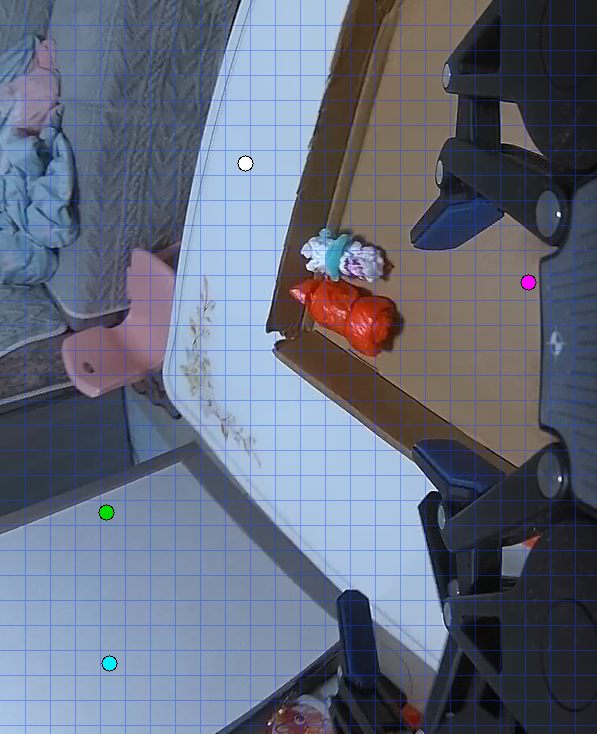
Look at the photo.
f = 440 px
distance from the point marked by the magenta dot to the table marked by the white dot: 294 millimetres
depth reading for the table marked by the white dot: 404 millimetres
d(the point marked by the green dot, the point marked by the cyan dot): 535 millimetres
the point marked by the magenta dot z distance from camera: 247 millimetres
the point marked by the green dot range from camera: 1326 millimetres
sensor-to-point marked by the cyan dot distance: 912 millimetres
